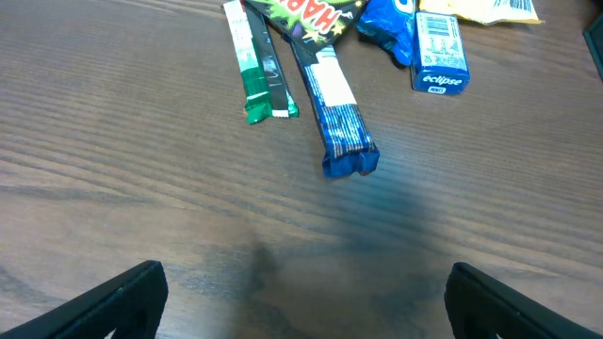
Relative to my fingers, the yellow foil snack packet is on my right.
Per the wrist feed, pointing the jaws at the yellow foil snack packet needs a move up.
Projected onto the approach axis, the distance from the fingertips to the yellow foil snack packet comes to 241 mm.
